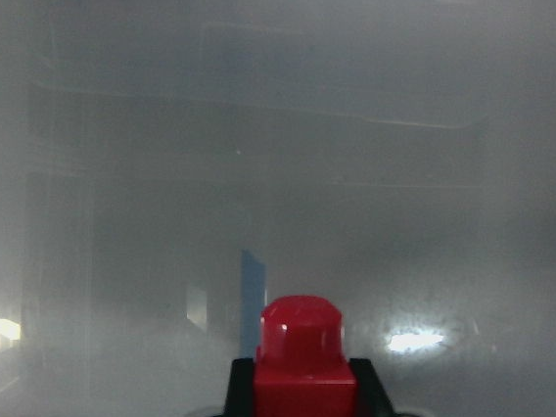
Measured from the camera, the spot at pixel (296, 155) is 18.0 cm away.
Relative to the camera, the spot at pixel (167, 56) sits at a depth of 17.7 cm.
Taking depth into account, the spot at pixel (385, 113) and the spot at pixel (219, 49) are 6.9 cm apart.
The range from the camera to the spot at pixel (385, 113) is 18.0 cm.
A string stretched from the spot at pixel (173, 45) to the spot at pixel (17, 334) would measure 13.3 cm.
